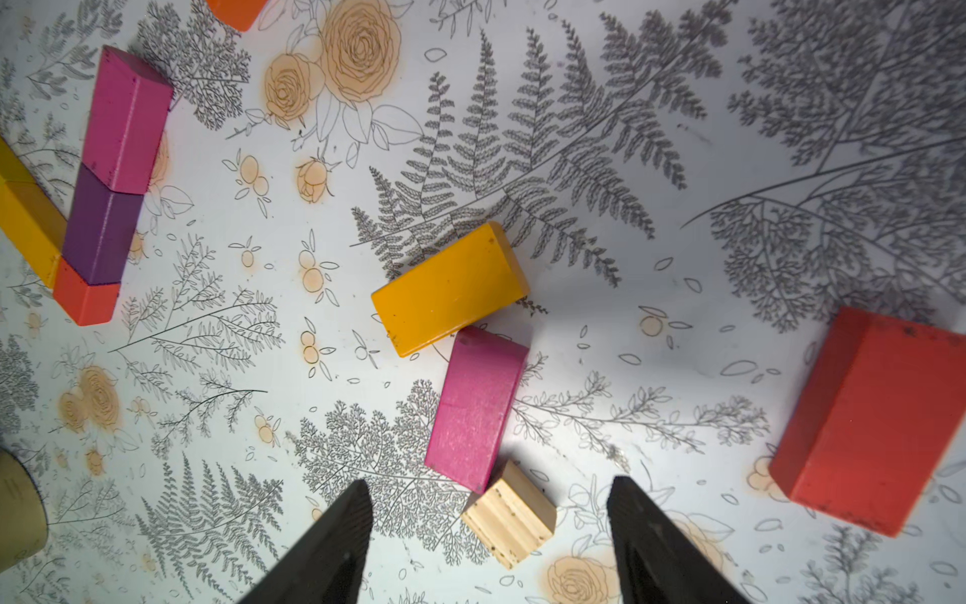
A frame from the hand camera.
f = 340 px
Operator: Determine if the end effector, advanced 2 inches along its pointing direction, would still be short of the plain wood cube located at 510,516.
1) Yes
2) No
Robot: 2) No
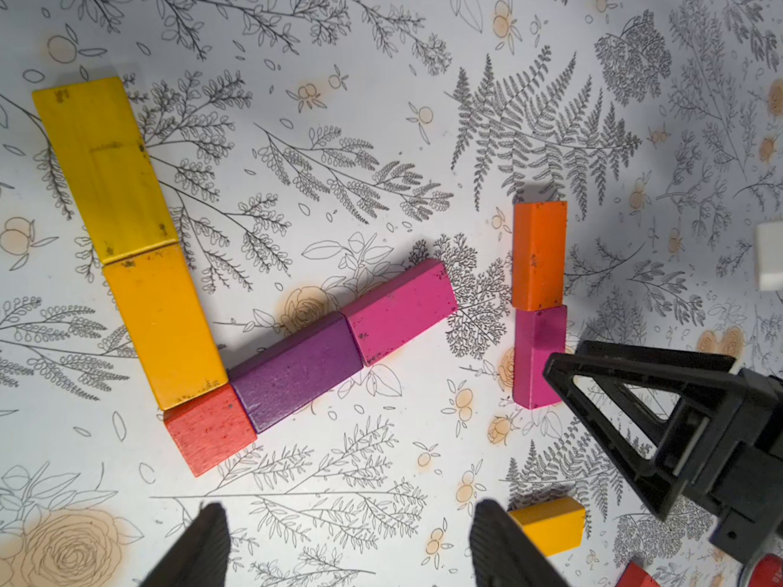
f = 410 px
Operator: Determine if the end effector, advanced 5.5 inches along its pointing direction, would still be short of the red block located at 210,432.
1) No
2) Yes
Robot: 1) No
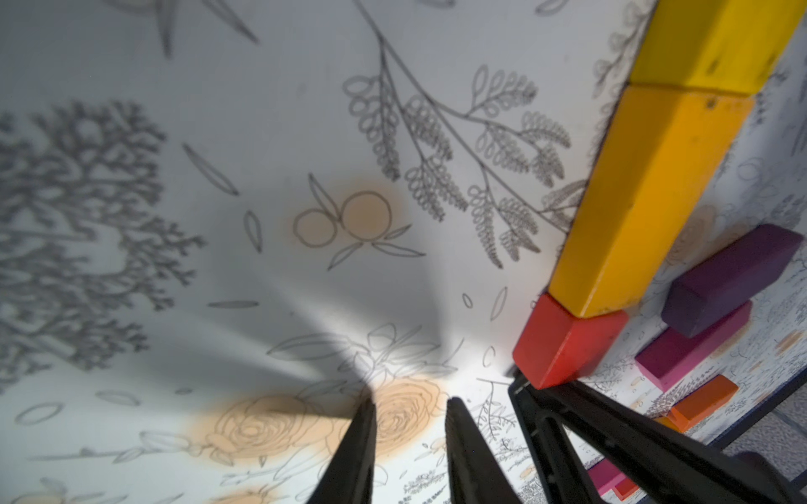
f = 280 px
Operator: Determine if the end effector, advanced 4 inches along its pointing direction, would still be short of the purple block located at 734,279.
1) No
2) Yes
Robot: 1) No
